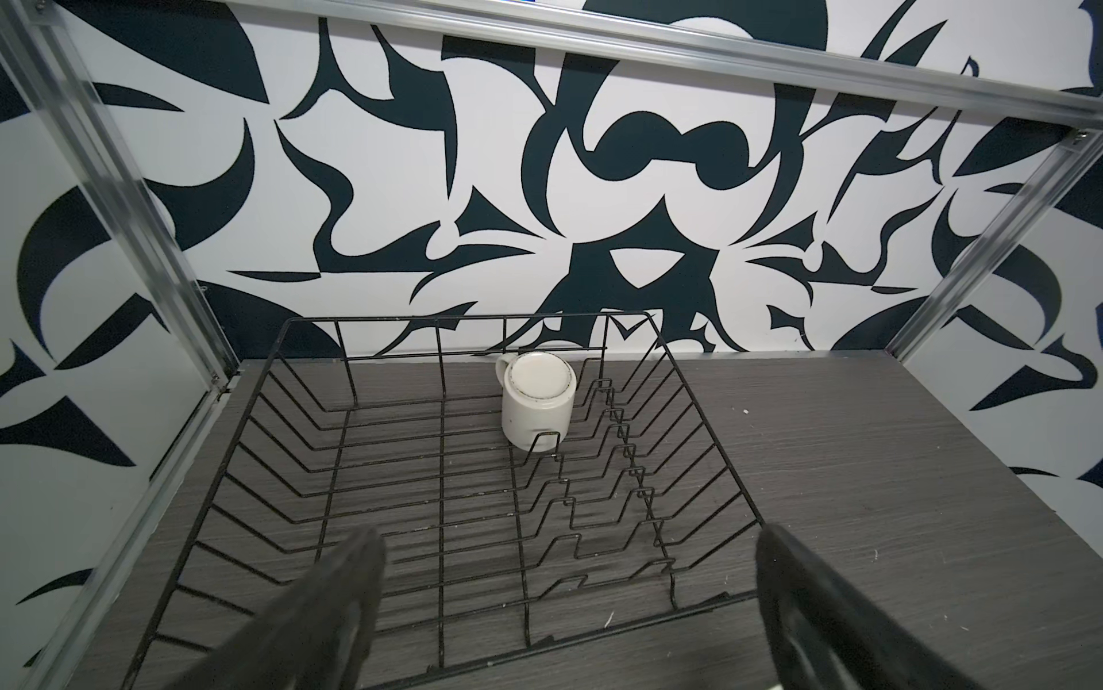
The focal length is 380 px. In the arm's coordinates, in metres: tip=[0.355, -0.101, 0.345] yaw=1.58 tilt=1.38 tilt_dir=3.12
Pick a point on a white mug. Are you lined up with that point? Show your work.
White mug: at (539, 398)
Spot straight below the gripper: below the image
Offset right in the image ≈ 0.005 m
Offset up in the image ≈ 0.243 m
Image right, in the arm's axes = (cos(yaw), sin(yaw)) = (cos(1.58), sin(1.58)) = (-0.009, 1.000)
Image up, in the arm's axes = (-sin(yaw), cos(yaw)) = (-1.000, -0.009)
Move = offset right * image right + offset up * image up = 0.005 * (-0.009, 1.000) + 0.243 * (-1.000, -0.009) = (-0.243, 0.003) m
New position = tip + move = (0.355, -0.101) + (-0.243, 0.003) = (0.112, -0.098) m
Distance to move = sqrt((-0.243)^2 + 0.003^2) = 0.243 m
Lined up (within 0.02 m)? 0.243 >= 0.02, so no
